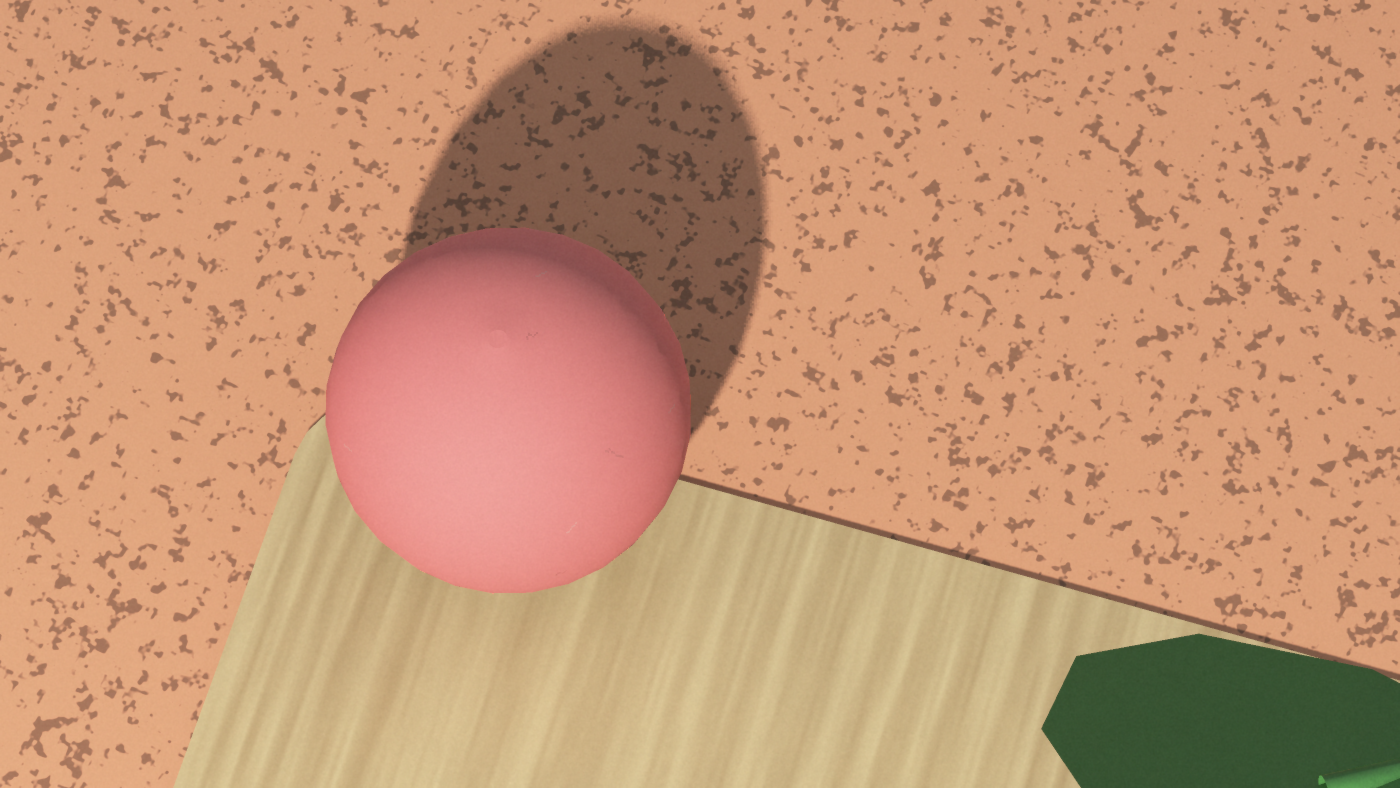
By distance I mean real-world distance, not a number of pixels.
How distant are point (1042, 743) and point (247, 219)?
15.8cm

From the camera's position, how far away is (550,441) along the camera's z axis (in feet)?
2.04

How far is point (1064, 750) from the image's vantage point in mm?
433

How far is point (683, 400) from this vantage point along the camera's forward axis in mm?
641

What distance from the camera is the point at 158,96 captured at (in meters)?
0.70

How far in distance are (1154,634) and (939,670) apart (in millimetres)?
35

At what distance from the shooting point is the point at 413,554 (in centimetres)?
63.8

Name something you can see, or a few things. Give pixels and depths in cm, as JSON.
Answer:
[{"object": "ball", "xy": [508, 410], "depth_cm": 62.1}]

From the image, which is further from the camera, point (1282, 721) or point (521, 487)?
point (521, 487)

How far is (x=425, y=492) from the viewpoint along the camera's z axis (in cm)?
62.6

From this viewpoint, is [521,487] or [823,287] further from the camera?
[823,287]

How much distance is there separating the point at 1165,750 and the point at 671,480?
0.22 metres

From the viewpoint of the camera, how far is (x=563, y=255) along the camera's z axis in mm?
636

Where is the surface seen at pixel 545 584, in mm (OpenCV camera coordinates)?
(-24, 29, 642)

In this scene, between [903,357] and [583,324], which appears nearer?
[583,324]

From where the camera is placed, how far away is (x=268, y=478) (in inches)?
26.67

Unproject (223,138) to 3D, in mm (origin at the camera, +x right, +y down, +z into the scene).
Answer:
(-80, -43, 700)

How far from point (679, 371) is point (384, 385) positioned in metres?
0.05
